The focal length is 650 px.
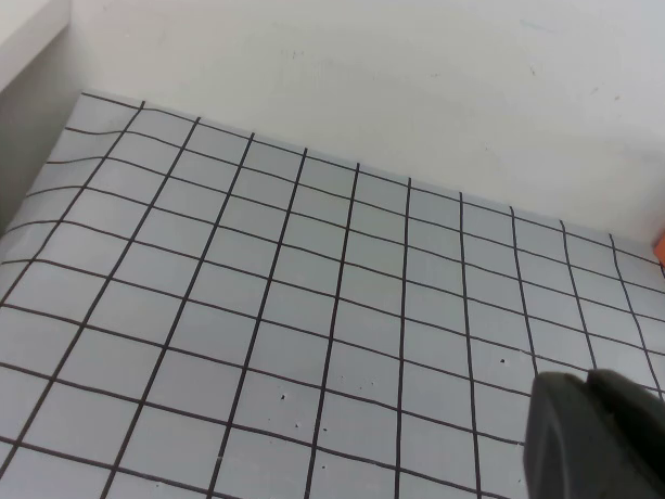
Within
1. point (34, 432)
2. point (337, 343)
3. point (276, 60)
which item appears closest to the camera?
point (34, 432)

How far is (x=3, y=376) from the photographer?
0.374 m

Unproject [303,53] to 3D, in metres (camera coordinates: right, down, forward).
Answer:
(-0.025, -0.169, 0.567)

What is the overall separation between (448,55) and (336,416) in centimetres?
31.9

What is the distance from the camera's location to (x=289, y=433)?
398 mm

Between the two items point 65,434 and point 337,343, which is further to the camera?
point 337,343

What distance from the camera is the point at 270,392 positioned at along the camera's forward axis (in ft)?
1.367

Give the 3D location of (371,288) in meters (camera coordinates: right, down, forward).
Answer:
(0.031, 0.031, 0.519)

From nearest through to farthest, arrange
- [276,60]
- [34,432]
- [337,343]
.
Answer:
[34,432], [337,343], [276,60]

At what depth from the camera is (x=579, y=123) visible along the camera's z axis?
59.2cm

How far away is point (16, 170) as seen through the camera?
62.8 centimetres

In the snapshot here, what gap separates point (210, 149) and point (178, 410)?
0.284 meters

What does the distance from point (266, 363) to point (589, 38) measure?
0.369 m

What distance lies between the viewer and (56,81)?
1.979 feet

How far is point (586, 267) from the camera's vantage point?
2.045ft

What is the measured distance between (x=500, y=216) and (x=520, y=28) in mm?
186

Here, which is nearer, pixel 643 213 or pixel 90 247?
pixel 90 247

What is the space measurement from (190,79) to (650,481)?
57.0cm

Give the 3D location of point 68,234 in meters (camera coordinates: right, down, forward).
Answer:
(-0.189, -0.010, 0.470)

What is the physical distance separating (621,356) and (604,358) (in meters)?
0.018

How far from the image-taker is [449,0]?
1.732 feet

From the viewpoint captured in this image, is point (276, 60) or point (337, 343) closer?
point (337, 343)

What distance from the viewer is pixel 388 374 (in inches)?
17.94
